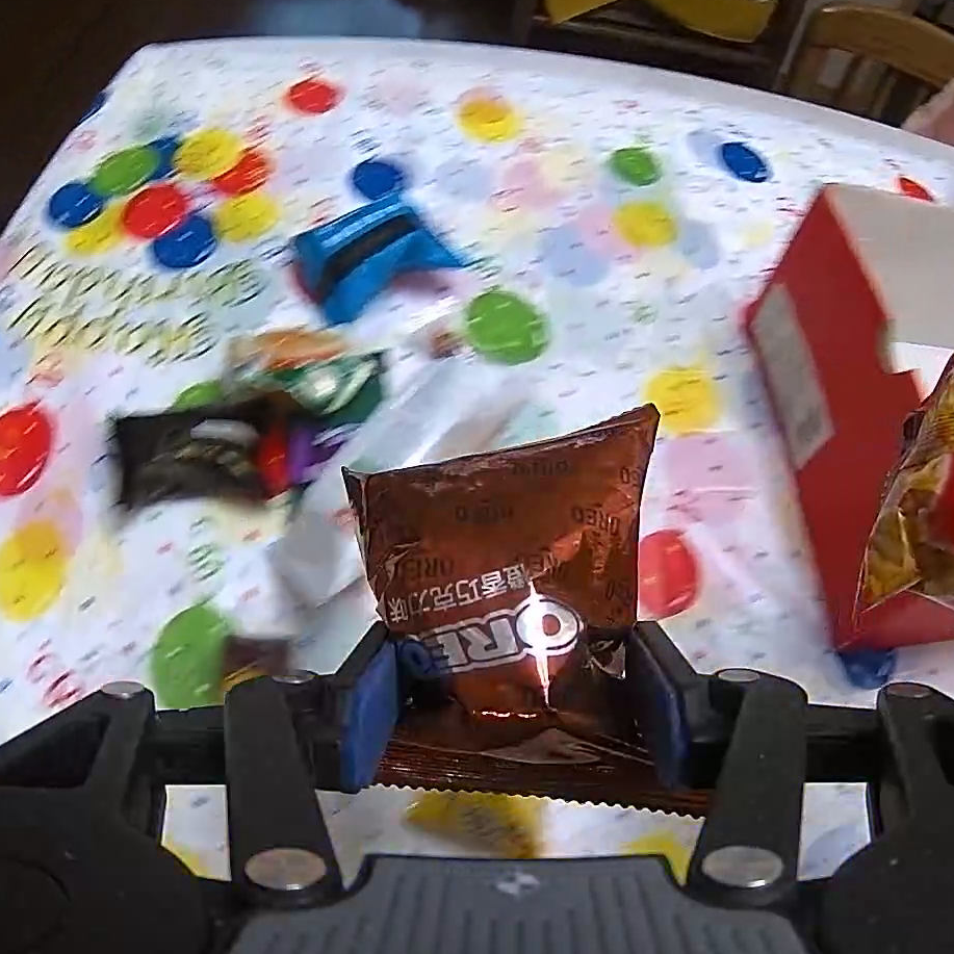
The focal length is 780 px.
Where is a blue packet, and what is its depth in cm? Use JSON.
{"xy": [368, 255], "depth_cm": 37.3}
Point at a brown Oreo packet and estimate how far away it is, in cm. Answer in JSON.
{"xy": [509, 531], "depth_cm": 14.7}
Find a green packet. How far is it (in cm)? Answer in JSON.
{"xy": [316, 380], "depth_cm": 31.6}
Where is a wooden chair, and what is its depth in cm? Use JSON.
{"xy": [878, 57], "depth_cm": 83.6}
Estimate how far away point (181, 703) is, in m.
0.27
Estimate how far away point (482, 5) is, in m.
2.11
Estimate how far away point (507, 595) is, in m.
0.14
